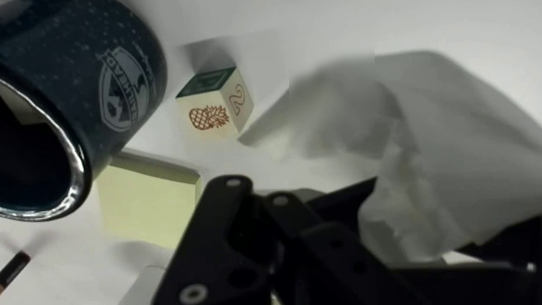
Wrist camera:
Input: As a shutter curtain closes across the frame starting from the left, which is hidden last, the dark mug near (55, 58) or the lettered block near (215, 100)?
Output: the lettered block
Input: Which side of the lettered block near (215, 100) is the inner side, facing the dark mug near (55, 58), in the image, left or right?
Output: left
